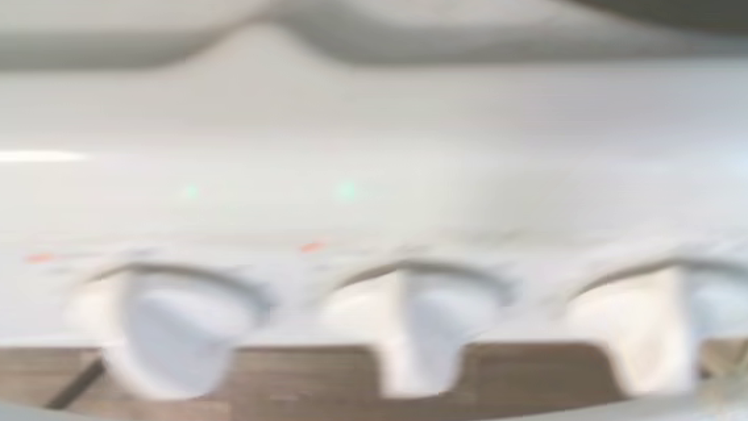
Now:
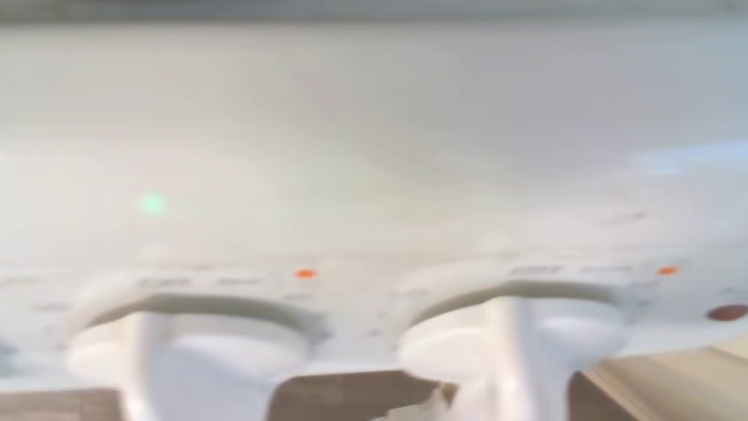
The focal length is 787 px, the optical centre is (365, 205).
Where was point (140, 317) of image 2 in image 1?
[672, 272]
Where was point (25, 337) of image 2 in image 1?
[539, 288]
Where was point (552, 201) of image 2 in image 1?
out of view
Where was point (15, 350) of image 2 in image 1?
[515, 300]
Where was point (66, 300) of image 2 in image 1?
[609, 258]
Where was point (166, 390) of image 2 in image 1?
[690, 327]
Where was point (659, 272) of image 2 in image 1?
out of view
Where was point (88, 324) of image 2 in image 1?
[601, 279]
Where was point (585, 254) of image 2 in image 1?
out of view
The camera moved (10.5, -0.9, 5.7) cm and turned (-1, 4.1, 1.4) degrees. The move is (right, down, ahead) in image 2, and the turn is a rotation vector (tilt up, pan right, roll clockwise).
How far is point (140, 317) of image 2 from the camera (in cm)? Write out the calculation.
Same point in image 1: (672, 272)
Lens distortion: small
With the camera's turn undone = (672, 272) rotated by (1, -4.1, -1.4) degrees = (610, 250)
Shift in x = 610 - 140 = 470 px
Pixels from centre = 610 - 365 = 245 px
Depth = (focal length × move right - pixels from centre × move ahead) / shift = (787 × 10.5 - 245 × 5.7) / 470 = (8263.5 - 1396.5) / 470 = 6867 / 470 = 14.6 cm
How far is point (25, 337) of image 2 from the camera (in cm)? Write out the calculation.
Same point in image 1: (539, 288)
Lens distortion: small
With the camera's turn undone = (539, 288) rotated by (1, -4.1, -1.4) degrees = (482, 270)
Shift in x = 482 - 25 = 457 px
Pixels from centre = 482 - 365 = 117 px
Depth = (focal length × move right - pixels from centre × move ahead) / shift = (787 × 10.5 - 117 × 5.7) / 457 = (8263.5 - 666.9) / 457 = 7596.6 / 457 = 16.6 cm
